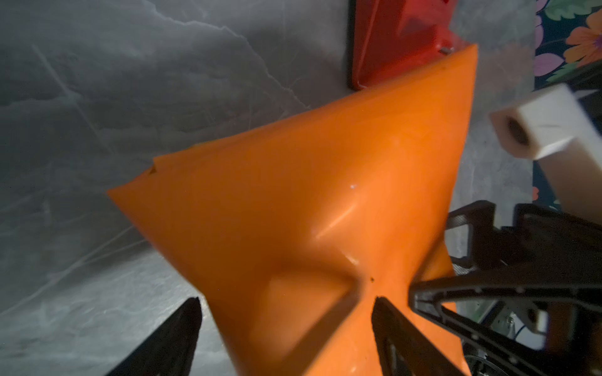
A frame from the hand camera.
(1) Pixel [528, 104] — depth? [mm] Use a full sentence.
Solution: Seen from the camera, pixel [528, 104] lies at a depth of 110 millimeters.
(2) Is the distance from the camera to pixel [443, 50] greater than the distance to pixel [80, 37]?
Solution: Yes.
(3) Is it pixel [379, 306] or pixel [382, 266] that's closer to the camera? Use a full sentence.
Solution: Between pixel [382, 266] and pixel [379, 306], the nearer to the camera turns out to be pixel [379, 306].
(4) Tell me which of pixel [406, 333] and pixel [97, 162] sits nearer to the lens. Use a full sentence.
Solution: In this photo, of pixel [406, 333] and pixel [97, 162], the one closer to the camera is pixel [406, 333].
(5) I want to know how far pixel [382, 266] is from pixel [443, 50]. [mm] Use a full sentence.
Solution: Between pixel [382, 266] and pixel [443, 50], the distance is 126 millimeters.
